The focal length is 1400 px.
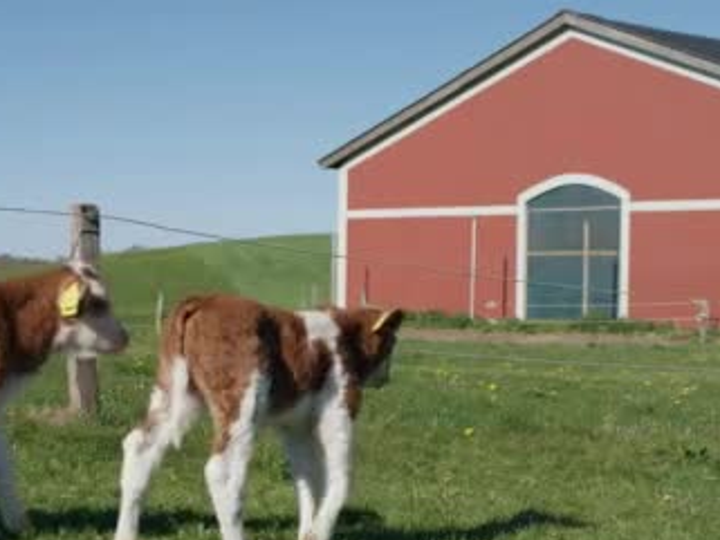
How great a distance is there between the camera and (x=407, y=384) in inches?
712

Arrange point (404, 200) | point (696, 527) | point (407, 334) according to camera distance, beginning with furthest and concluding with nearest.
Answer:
point (404, 200)
point (407, 334)
point (696, 527)

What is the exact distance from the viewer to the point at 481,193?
3962 cm

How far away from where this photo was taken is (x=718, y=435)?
14801 millimetres

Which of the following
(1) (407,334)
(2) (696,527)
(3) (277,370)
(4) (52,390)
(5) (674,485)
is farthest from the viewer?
(1) (407,334)

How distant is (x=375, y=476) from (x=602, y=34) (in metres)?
28.4

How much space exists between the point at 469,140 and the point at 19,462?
30.7 m

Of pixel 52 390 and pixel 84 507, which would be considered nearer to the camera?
pixel 84 507

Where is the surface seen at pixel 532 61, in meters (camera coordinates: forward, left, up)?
(39.06, -4.74, 5.73)

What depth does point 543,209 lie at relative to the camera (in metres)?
38.5

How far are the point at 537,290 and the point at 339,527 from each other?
30266 mm

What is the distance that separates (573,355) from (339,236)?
630 inches

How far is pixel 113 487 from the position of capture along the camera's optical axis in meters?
9.46

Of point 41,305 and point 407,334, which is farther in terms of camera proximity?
point 407,334

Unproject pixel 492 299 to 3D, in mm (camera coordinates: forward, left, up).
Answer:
(39209, -3670, -814)

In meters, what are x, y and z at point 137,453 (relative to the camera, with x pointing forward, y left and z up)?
(7.09, 1.13, -0.94)

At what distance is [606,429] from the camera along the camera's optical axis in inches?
579

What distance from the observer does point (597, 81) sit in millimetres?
37829

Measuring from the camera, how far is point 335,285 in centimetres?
4214

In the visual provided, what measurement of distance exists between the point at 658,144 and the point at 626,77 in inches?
80.8

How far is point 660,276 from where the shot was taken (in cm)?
3641

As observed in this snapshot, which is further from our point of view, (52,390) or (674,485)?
(52,390)

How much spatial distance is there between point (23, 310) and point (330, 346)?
168 centimetres
